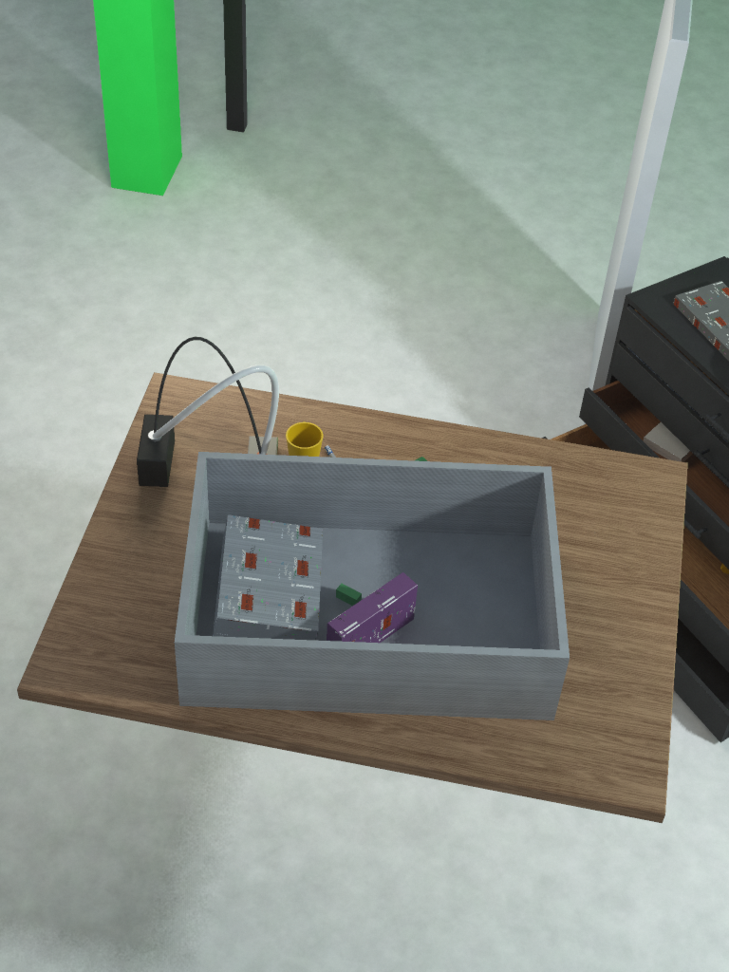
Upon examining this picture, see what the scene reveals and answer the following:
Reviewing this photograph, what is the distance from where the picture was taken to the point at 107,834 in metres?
3.001

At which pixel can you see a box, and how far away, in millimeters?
[377, 613], 2382 millimeters

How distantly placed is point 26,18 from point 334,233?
1.567m

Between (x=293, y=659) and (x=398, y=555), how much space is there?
39.3 centimetres

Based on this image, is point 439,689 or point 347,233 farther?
point 347,233

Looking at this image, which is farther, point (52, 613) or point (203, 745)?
point (203, 745)

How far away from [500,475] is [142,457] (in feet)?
2.088

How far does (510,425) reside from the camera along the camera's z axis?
12.645 feet

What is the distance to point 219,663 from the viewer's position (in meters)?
2.268

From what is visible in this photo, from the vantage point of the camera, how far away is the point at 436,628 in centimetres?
248.0

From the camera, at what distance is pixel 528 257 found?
4332 mm

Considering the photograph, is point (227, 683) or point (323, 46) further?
point (323, 46)

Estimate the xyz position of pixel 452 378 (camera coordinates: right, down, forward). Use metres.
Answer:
(0.236, -0.289, 3.967)

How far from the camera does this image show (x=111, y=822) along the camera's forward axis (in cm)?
302.1

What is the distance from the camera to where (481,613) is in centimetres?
250.6

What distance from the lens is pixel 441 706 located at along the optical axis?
2.346 m

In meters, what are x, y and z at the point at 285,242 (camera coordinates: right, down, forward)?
(-0.232, -0.714, 4.327)

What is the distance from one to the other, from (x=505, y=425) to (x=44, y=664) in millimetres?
1763
